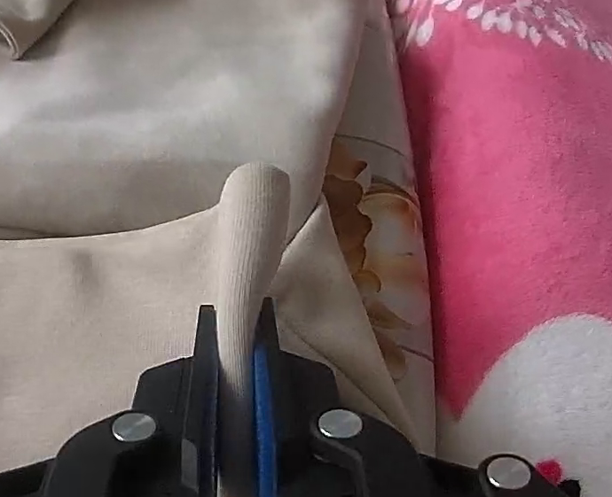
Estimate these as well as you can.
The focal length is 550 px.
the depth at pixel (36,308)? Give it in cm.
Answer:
14.9
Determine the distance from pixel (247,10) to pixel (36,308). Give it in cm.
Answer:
18.2
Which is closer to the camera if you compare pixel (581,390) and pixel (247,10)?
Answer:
pixel (581,390)
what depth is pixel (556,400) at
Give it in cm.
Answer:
17.8
